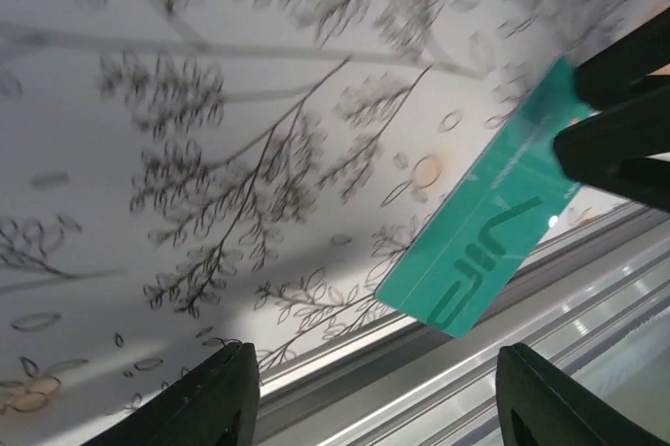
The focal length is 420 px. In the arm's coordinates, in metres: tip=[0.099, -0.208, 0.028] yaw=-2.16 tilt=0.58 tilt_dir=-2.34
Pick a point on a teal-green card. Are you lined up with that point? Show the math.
Teal-green card: at (479, 237)
Spot straight below the gripper: (332, 305)
Gap right in the image ≈ 0.052 m
Gap up in the image ≈ 0.003 m
Image right, in the arm's axes = (cos(yaw), sin(yaw)) = (cos(-2.16), sin(-2.16)) = (-0.556, -0.831)
Image up, in the arm's axes = (-sin(yaw), cos(yaw)) = (0.831, -0.556)
Move = gap right × image right + gap up × image up = 0.052 × (-0.556, -0.831) + 0.003 × (0.831, -0.556) = (-0.026, -0.045) m
New position = tip + move = (0.099, -0.208) + (-0.026, -0.045) = (0.073, -0.253) m
Length of the move = √((-0.026)² + (-0.045)²) = 0.052 m
Lined up (within 0.02 m)? 0.052 ≥ 0.02, so no
